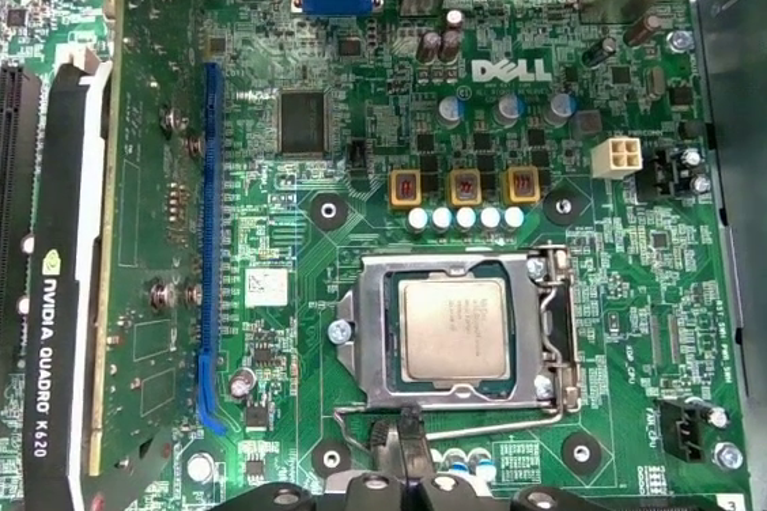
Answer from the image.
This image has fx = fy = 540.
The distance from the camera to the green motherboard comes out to 7.1 inches.
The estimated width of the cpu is 1.3 inches.
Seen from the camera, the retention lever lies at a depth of 6.4 inches.
